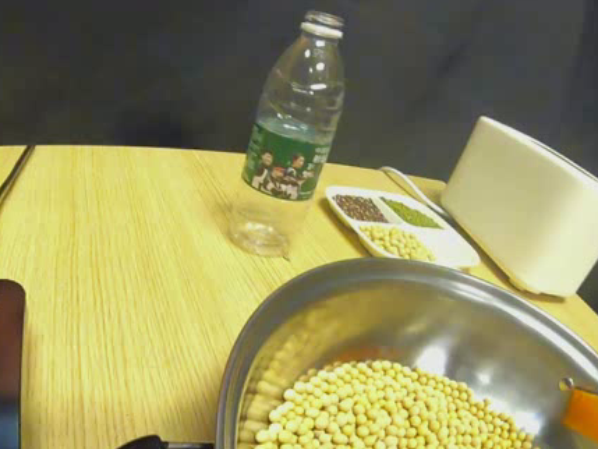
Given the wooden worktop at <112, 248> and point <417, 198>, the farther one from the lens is point <417, 198>.
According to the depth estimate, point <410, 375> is 0.27 m from the camera.
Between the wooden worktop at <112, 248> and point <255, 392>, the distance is 0.20 m.
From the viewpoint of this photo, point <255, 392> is 0.18 m away.
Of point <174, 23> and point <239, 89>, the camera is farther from point <239, 89>.
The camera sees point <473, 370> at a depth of 0.27 m.
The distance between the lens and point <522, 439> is 0.24 m.
